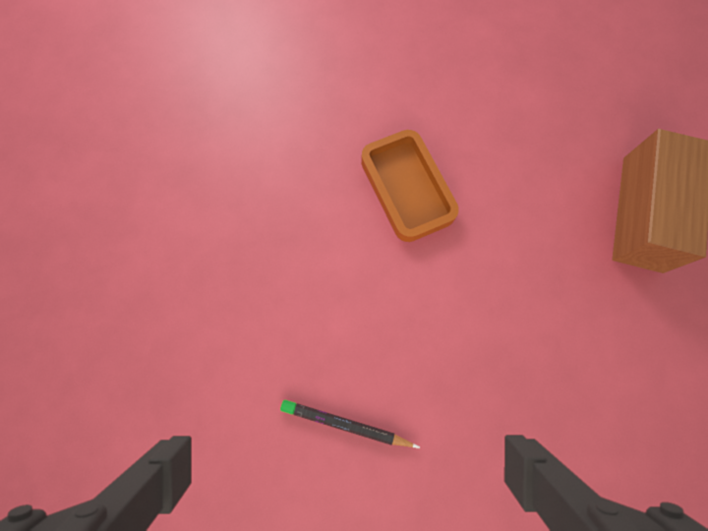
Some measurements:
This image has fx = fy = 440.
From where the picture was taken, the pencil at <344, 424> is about 37.8 cm away.
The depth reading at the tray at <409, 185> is 44.7 cm.
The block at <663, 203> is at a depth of 38.7 cm.
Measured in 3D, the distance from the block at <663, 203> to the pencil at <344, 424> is 33.8 cm.
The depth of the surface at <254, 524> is 36.4 cm.
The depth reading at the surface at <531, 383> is 39.8 cm.
